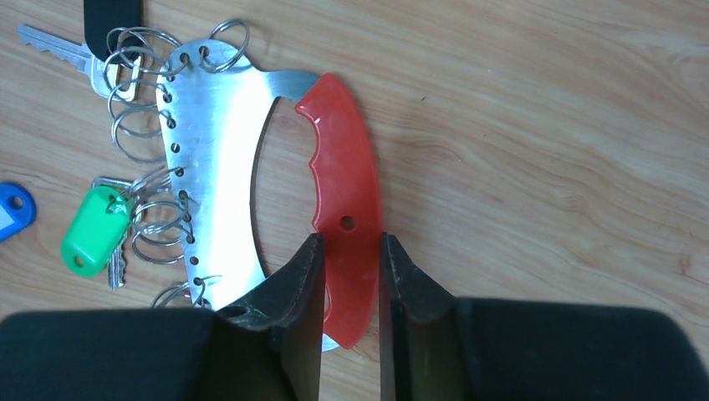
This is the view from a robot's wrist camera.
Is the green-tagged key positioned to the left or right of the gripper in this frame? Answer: The green-tagged key lies to the gripper's left.
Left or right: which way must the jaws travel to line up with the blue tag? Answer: To reach the blue tag, the hand has to go left.
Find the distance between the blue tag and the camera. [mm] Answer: The distance from the camera to the blue tag comes out to 162 mm.
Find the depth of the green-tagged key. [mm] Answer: From the lens, the green-tagged key is about 157 mm away.
